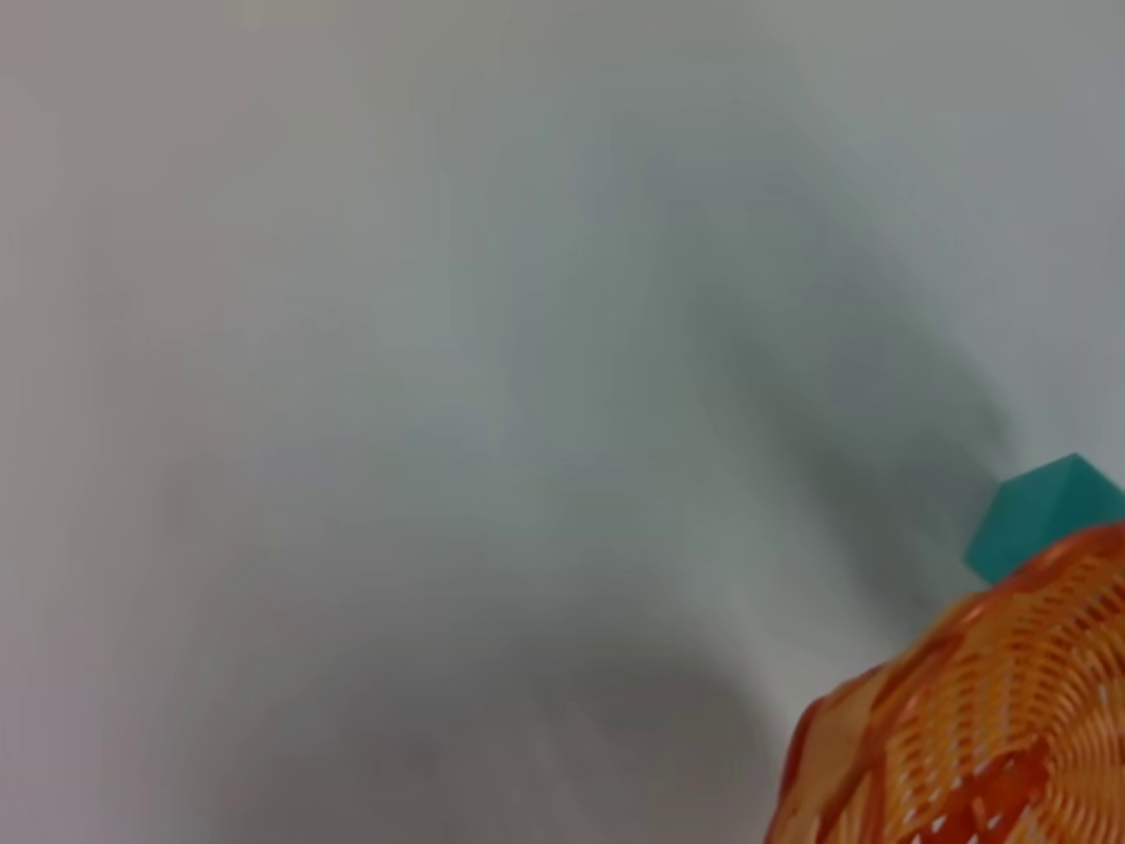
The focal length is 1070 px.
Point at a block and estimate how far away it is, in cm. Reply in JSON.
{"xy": [1045, 514], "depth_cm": 32.2}
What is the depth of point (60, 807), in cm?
27.6
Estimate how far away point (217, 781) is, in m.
0.284
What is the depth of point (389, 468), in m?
0.305
